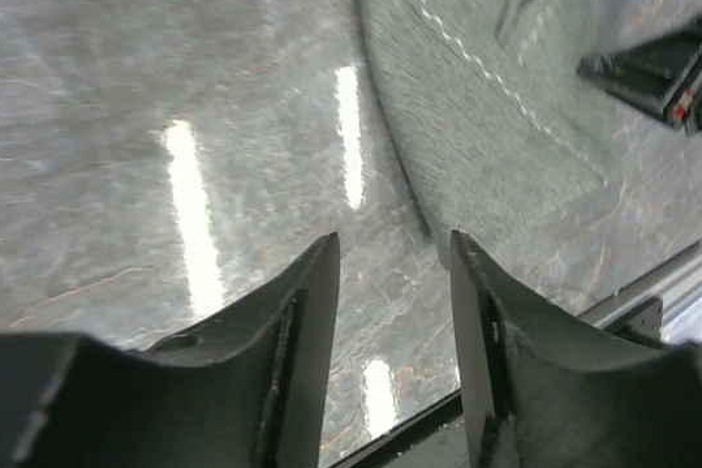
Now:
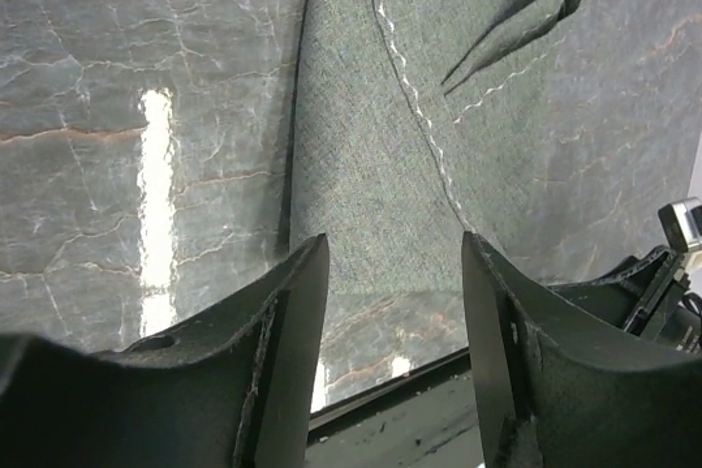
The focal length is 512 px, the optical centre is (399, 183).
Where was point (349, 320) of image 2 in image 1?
hidden
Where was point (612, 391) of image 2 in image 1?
on the gripper
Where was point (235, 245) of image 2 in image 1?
hidden
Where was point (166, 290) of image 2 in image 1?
hidden
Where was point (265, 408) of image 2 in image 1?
on the gripper
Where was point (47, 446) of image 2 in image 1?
on the gripper
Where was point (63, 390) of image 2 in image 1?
on the gripper
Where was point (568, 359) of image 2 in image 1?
on the gripper
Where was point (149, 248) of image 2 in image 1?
out of view
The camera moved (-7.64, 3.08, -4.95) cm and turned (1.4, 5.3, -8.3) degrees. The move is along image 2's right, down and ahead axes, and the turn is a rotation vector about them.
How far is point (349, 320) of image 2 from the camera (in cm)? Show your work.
In image 1: hidden, so can't triangulate
Depth: about 33.3 cm
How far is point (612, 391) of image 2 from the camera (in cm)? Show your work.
In image 1: it moves with the camera, so can't triangulate
Depth: about 4.6 cm
